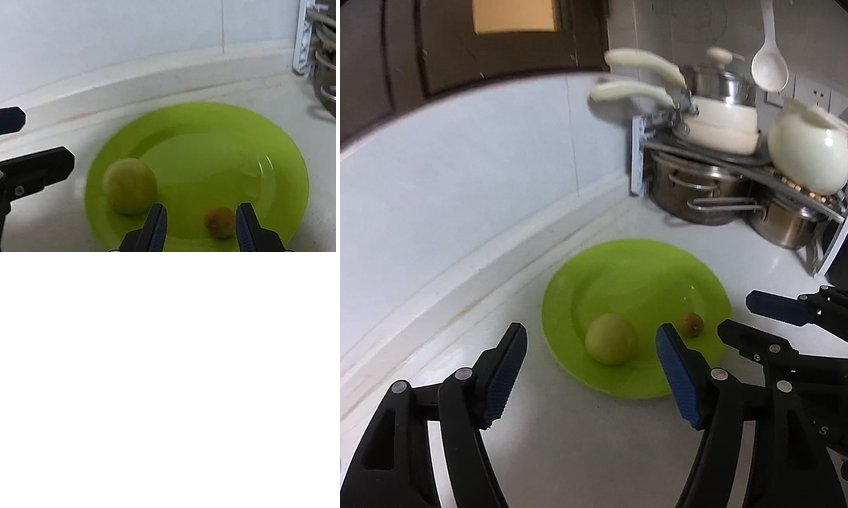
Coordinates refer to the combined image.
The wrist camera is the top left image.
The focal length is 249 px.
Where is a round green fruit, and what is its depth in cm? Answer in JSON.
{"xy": [129, 185], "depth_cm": 19.9}
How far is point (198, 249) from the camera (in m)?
0.19
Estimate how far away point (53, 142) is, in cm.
31.2
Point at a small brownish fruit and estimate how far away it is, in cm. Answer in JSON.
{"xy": [219, 222], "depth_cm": 18.9}
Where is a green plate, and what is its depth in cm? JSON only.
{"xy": [221, 132], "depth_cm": 29.5}
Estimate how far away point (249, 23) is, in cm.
34.5
